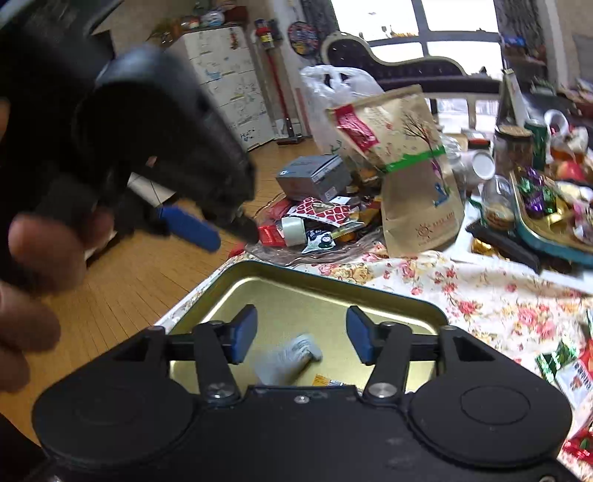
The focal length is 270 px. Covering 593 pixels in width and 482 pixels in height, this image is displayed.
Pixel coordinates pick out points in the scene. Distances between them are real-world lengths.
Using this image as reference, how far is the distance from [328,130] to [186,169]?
391 millimetres

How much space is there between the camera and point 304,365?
0.275 m

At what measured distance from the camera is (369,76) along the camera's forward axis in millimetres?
389

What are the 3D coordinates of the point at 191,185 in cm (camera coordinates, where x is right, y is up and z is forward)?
(-4.8, 2.4, 10.9)

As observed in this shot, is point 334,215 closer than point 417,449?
No

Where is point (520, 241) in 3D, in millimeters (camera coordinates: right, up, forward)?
(295, 2, 292)

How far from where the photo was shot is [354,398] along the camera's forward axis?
54 mm

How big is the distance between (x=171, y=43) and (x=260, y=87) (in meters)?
0.961

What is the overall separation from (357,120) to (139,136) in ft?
1.076

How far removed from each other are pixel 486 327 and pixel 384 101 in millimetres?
334

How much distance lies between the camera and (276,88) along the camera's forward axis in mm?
2116

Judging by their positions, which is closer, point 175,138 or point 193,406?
point 193,406

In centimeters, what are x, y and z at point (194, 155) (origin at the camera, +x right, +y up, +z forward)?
(-4.0, 3.2, 9.2)

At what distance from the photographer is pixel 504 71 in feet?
1.219

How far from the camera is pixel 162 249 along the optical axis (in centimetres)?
125.0

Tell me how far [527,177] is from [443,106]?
247.2 cm

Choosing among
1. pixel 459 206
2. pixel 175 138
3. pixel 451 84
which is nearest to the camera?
pixel 175 138

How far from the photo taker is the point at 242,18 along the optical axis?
6.152ft

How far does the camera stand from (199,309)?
354 mm

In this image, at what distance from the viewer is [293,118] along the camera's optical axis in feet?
7.468

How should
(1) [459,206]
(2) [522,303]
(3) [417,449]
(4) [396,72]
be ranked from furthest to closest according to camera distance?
(4) [396,72] > (1) [459,206] > (2) [522,303] > (3) [417,449]

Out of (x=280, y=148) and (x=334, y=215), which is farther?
(x=280, y=148)

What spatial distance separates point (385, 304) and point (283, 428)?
0.275m
